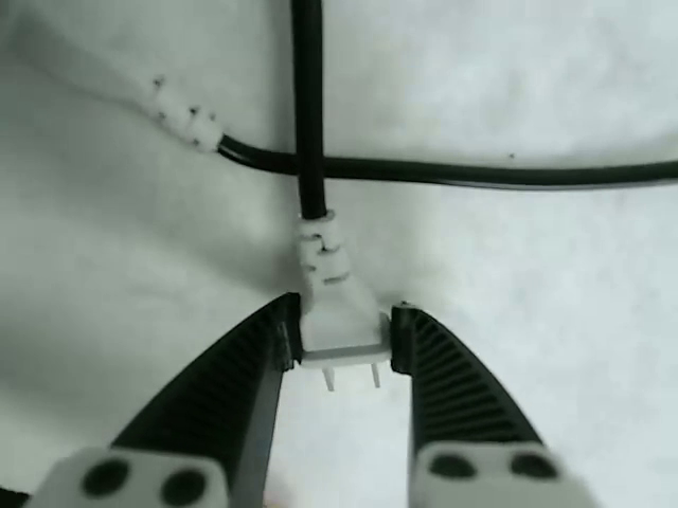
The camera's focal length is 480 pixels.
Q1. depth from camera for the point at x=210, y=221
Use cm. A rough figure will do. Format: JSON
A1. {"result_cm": 11}

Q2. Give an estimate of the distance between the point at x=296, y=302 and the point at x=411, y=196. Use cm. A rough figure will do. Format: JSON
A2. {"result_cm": 4}

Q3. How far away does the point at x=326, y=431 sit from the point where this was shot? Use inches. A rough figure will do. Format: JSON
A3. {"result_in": 6}

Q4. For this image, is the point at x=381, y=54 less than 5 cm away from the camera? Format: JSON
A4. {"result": false}

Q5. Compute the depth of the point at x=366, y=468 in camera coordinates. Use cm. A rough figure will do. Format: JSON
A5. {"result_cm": 17}

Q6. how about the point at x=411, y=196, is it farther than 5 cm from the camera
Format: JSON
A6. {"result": true}

